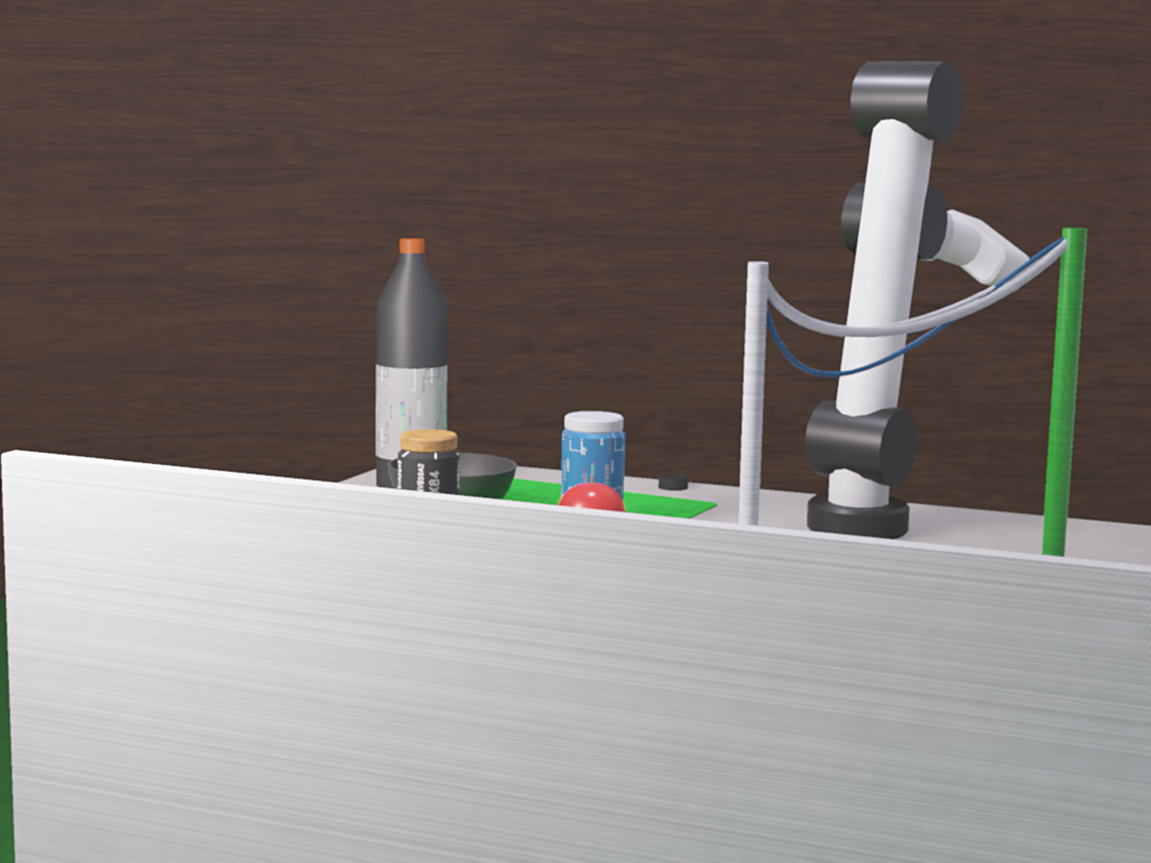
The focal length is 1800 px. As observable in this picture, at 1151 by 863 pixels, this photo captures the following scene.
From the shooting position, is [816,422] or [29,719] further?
[816,422]

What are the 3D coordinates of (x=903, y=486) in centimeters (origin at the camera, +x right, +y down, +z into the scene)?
(88.9, 15.0, 488.9)

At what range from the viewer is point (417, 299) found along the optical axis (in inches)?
86.97

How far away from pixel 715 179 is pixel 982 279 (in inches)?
97.55

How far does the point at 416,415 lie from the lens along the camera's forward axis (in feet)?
7.313

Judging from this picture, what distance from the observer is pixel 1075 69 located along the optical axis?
4765 millimetres

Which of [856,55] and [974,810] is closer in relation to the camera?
[974,810]

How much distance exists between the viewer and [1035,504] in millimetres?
4958

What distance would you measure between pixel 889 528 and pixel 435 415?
0.584 metres

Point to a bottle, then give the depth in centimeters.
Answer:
[409,356], 221.5 centimeters

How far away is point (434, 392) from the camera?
223.7 centimetres

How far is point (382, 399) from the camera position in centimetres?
224.1

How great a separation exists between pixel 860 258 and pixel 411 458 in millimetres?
584

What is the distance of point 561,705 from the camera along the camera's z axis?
1.518 m

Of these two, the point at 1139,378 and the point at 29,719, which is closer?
the point at 29,719

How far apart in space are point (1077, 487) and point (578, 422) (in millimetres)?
3265

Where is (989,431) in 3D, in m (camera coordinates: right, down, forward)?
(1.126, -0.001, 4.900)

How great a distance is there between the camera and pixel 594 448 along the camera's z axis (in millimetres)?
2012
